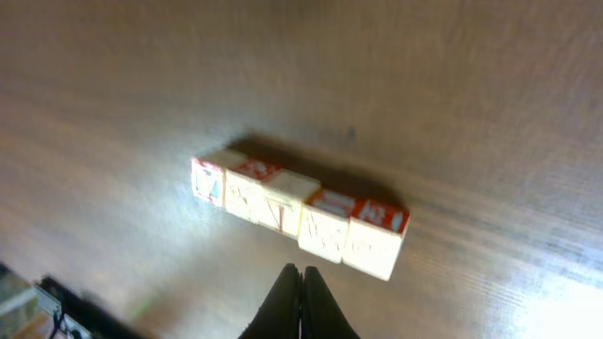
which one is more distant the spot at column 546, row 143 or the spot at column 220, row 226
spot at column 220, row 226
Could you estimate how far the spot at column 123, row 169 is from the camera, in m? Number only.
0.32
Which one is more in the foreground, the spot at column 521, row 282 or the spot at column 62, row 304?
spot at column 521, row 282
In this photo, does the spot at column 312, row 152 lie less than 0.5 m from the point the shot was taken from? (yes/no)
Yes.
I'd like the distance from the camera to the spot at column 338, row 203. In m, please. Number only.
0.19
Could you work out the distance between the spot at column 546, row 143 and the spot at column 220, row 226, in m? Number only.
0.24
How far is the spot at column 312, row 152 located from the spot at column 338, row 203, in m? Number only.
0.04
